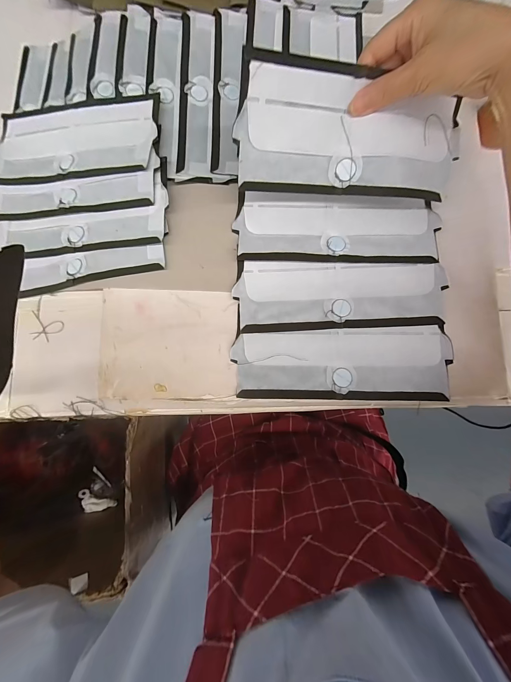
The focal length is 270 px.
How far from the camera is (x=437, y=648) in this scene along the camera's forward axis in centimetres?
15.4

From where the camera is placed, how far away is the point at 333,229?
0.321 metres

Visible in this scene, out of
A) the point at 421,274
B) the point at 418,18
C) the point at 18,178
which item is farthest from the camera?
the point at 18,178

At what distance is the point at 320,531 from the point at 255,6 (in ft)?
2.010

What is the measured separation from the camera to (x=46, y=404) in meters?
0.319

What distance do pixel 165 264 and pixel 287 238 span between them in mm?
148

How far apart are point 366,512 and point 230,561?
125 mm

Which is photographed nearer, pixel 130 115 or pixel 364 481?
pixel 364 481

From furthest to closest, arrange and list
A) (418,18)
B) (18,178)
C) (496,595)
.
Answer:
1. (18,178)
2. (418,18)
3. (496,595)

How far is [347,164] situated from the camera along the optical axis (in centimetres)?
28.7

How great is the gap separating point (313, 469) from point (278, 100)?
39.1 cm

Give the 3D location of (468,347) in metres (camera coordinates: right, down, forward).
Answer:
(0.242, 0.007, 0.303)

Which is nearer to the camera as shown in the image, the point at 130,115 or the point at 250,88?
the point at 250,88

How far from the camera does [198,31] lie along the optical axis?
34.7 centimetres

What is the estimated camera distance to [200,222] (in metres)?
0.324

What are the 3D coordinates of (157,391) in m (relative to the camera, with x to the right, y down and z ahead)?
(-0.109, 0.056, 0.299)

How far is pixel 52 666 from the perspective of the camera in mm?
182

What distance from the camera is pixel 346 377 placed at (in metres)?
0.298

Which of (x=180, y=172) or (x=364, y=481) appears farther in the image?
(x=180, y=172)

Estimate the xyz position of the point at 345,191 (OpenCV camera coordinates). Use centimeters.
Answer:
(10.0, -16.7, 29.9)

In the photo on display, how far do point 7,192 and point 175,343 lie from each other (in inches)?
12.15

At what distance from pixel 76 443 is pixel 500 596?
1.921 ft

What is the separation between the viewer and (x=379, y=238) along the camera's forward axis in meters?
0.321
